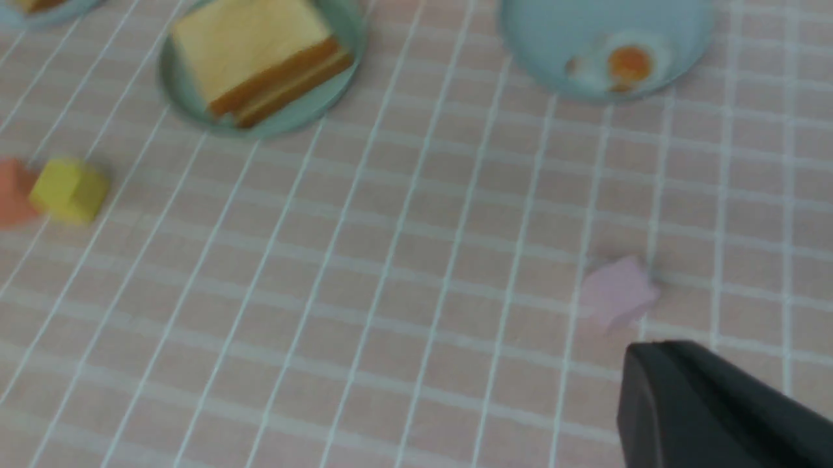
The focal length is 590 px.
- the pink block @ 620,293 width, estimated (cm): 4
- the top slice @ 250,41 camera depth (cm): 50
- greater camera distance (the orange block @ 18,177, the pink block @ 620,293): orange block
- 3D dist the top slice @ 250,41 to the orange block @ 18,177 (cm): 21
